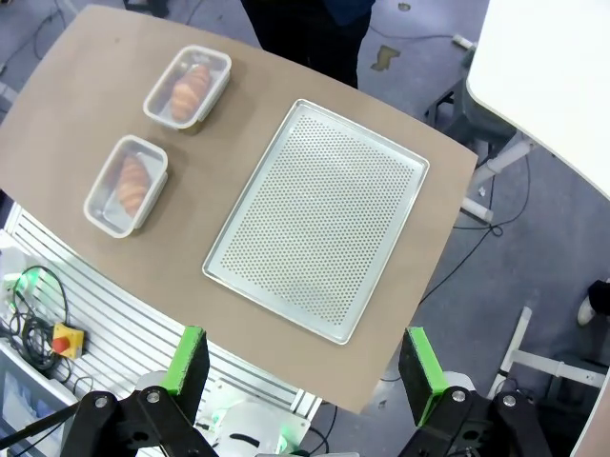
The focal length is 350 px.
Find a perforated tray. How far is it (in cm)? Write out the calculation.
Position in the image: (306, 242)
Endpoints: (271, 309), (366, 130)
Size in pixels = √((366 - 271)² + (309 - 130)²) = 203 px
True size ≈ 40.6 cm
Distance from the camera = focal length × true size / size in pixels = 350 × 40.6 / 203 = 70.0 cm
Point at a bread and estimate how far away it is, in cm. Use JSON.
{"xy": [134, 181], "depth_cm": 64.3}
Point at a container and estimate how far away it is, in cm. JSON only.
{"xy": [105, 211], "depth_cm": 64.6}
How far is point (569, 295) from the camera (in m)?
1.53
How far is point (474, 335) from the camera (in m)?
1.51
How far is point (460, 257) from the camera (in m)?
1.56
